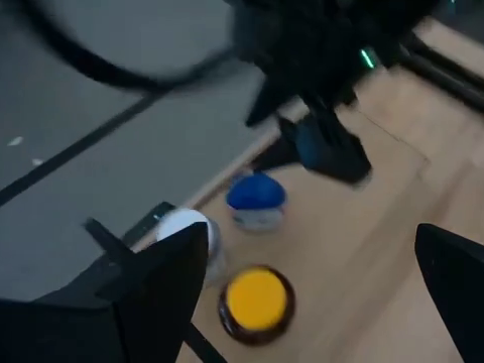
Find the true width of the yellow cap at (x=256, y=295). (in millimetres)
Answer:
approx. 50 millimetres
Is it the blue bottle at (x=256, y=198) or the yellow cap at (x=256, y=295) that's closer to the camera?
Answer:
the yellow cap
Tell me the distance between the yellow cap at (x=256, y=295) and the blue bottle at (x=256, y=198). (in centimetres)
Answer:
approx. 12.2 centimetres
